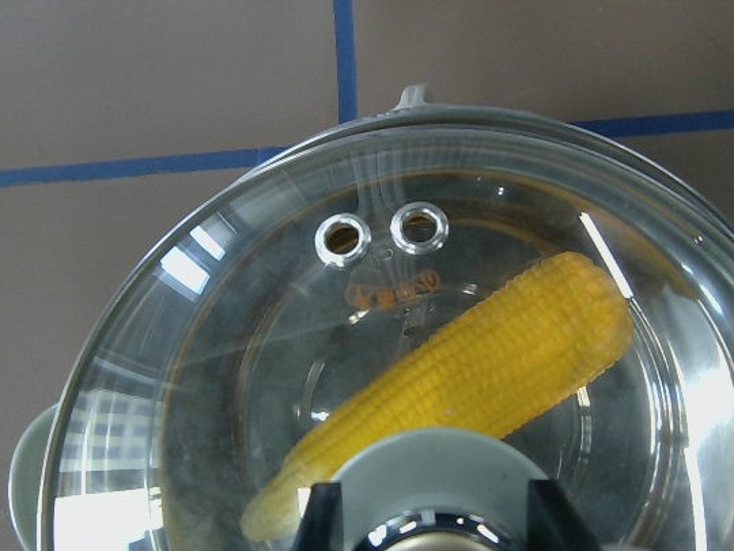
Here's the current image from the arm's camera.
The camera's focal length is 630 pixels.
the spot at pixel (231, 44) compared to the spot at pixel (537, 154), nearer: spot at pixel (537, 154)
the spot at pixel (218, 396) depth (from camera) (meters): 0.27
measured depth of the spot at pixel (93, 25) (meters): 0.36
